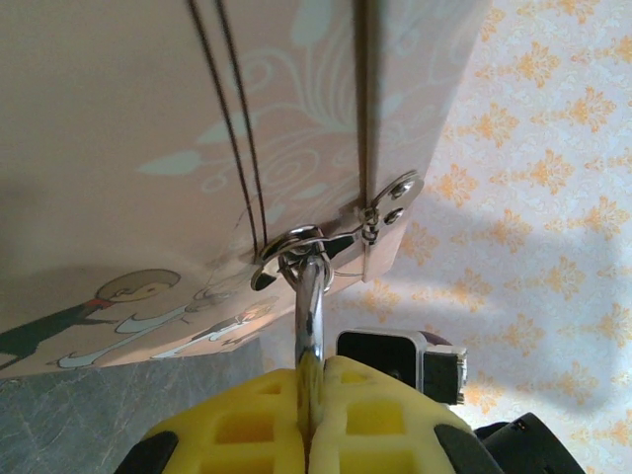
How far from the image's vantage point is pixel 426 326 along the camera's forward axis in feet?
1.75

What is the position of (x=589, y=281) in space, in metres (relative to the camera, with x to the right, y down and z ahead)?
(0.368, 0.058, 0.509)

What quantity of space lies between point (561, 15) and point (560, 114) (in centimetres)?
12.6

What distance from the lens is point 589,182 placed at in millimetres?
504

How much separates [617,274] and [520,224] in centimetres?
13.9

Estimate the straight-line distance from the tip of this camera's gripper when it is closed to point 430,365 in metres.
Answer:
0.12

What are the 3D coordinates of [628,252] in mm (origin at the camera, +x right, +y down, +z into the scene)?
(414, 19, 502)

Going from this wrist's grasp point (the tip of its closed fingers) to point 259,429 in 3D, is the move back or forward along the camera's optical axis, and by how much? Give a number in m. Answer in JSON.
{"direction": "back", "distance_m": 0.022}

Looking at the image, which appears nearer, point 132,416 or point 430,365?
point 430,365

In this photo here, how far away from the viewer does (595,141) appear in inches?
19.75

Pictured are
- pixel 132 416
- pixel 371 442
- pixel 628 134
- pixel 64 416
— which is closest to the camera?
pixel 371 442

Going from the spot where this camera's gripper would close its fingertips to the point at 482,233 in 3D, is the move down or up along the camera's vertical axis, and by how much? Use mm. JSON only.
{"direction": "up", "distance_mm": 41}

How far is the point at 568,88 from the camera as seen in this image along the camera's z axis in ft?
1.65

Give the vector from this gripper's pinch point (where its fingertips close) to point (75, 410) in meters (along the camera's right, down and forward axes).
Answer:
(-0.106, 0.042, 0.078)

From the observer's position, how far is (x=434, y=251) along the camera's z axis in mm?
528

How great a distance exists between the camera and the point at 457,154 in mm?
520

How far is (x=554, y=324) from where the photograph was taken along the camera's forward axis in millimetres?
516

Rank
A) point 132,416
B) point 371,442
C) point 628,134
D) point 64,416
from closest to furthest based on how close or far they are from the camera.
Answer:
point 371,442 < point 64,416 < point 132,416 < point 628,134

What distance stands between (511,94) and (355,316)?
36.2 cm

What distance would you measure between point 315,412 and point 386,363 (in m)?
0.13

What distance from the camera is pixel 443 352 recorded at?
19.0cm

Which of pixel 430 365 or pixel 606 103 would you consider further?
pixel 606 103

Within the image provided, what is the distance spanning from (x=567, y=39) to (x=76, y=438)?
2.122ft

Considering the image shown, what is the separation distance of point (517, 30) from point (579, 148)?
175mm

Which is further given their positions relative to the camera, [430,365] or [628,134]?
[628,134]

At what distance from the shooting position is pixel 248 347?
43.7 cm

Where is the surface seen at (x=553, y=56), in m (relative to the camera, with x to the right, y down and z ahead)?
(0.316, -0.236, 0.502)
